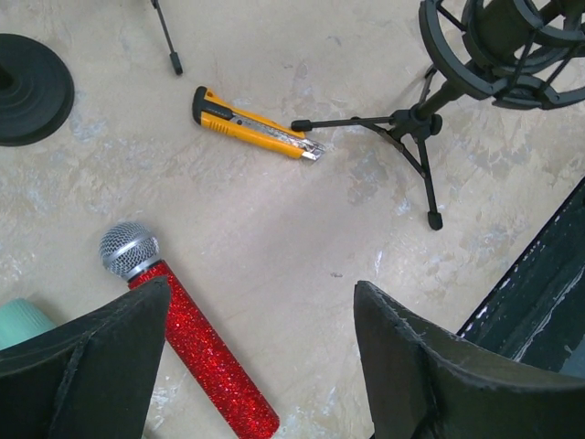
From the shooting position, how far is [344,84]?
45.4 centimetres

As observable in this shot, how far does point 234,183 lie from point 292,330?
161 millimetres

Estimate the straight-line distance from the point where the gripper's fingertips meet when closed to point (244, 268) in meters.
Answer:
0.251

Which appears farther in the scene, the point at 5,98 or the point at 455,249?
the point at 455,249

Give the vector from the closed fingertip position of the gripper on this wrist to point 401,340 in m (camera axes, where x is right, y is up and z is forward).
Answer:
(0.037, -0.002, -0.057)

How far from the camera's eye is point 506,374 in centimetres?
6.5

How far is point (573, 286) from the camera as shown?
1.533ft

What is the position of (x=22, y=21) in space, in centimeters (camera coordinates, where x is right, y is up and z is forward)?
(-27.3, 20.0, 38.8)

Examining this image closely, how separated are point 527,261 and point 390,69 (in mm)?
279

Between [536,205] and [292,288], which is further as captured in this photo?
[536,205]

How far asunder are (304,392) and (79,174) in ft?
1.010

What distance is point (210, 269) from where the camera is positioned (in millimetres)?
388

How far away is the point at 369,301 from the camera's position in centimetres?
12.2

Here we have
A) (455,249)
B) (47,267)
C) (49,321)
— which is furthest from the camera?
(455,249)

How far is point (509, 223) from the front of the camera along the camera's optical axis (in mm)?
472

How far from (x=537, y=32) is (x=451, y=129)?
26.9cm

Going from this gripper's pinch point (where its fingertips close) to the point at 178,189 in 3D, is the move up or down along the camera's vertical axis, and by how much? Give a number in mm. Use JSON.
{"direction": "up", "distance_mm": 55}

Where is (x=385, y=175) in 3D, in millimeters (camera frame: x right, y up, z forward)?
(104, 50, 446)

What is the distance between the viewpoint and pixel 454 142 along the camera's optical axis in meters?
0.474

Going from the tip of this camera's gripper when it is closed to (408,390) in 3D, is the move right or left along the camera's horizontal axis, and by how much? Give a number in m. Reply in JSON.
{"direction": "right", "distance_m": 0.037}

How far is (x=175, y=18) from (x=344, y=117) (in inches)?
8.44

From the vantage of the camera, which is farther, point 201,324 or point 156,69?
point 156,69

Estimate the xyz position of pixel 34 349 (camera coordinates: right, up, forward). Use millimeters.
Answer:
(-53, -27, 78)

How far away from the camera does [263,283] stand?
0.397 metres

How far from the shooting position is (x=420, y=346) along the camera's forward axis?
0.083m

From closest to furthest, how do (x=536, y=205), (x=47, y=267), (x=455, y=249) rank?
(x=47, y=267)
(x=455, y=249)
(x=536, y=205)

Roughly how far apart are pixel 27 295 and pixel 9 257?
39 mm
